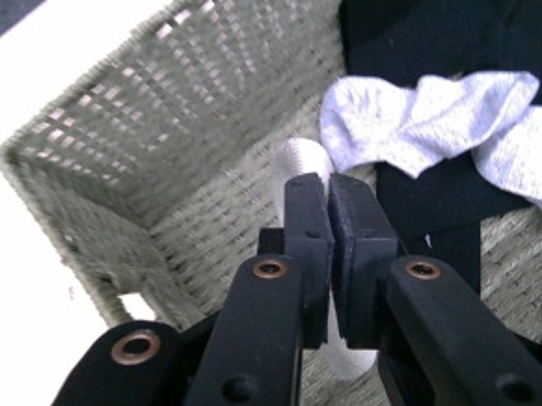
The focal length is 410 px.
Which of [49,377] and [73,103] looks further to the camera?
[49,377]

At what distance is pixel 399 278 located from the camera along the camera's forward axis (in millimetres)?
72

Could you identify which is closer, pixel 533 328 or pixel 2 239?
pixel 533 328

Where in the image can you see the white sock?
(302, 157)

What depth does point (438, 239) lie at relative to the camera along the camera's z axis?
0.26 metres

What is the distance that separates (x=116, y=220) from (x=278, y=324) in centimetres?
23.0

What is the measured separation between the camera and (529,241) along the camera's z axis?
0.866ft

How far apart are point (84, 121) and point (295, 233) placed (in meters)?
0.19

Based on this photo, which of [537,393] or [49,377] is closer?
[537,393]

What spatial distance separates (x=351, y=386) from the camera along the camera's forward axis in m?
0.27

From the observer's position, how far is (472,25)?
284mm

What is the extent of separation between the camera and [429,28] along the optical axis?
290mm

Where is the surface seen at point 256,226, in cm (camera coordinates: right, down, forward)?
(-1.0, 1.7, 29.6)

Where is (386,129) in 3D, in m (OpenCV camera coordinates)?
(0.078, -0.050, 0.269)

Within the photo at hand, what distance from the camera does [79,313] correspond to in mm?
318

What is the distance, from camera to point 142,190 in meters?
0.31

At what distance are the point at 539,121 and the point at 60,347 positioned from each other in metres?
0.38

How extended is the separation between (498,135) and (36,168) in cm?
27.4
